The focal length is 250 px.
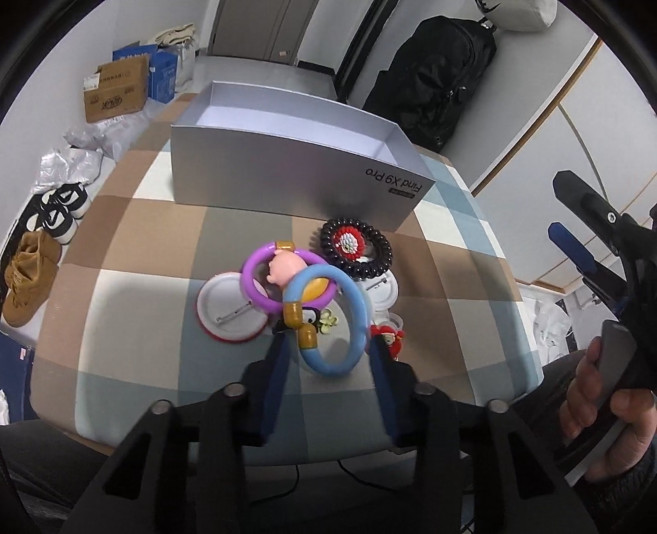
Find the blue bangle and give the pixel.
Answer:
[340, 324]

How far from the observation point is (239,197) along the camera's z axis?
15.7cm

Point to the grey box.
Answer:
(288, 176)

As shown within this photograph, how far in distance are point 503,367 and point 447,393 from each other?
8.2 cm

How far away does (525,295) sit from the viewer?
1021mm

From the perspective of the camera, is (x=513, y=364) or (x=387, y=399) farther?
(x=513, y=364)

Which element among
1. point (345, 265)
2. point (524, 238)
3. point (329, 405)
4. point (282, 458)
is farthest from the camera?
point (524, 238)

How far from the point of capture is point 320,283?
0.136 meters

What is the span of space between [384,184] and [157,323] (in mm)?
165

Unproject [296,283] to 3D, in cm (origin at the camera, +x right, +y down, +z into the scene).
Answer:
(-1.5, 0.1, 12.0)

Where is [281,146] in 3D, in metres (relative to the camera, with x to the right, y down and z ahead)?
(-0.026, -0.076, 0.129)

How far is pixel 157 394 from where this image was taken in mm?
93

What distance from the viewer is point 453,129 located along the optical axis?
45.8cm

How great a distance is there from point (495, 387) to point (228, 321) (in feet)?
0.685

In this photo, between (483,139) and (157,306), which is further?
(483,139)

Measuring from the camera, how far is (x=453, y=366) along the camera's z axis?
161 millimetres

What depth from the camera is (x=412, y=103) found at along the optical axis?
0.420 m

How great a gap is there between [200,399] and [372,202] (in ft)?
0.547

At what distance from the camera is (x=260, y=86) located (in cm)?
16.2
